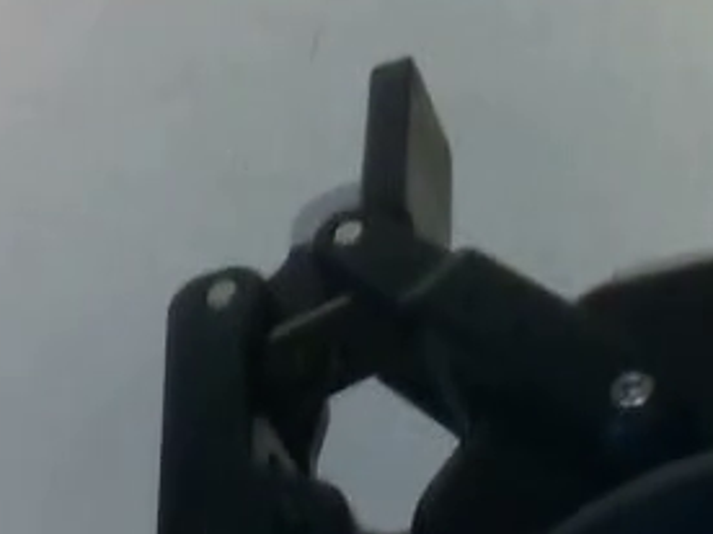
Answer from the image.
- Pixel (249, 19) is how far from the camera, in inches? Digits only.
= 19.8
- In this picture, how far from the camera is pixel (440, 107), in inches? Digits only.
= 20.0
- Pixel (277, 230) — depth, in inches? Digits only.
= 21.4
